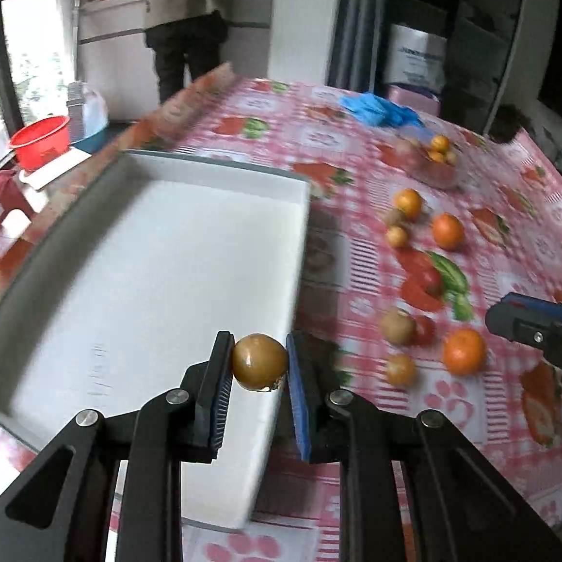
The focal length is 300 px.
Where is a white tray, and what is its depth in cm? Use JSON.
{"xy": [140, 271], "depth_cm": 22.8}
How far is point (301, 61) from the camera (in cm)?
110.0
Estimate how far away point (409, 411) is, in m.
0.17
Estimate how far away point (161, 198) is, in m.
0.29
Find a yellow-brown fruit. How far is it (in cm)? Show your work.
Pixel: (259, 362)
Edge pixels: (258, 392), (261, 333)
Size in pixels = √((261 − 258)² + (392 − 333)²) = 59 px
Physical size ≈ 2.2 cm
Distance = focal length × physical size ÷ size in pixels = 300 × 2.2 ÷ 59 = 11.2 cm
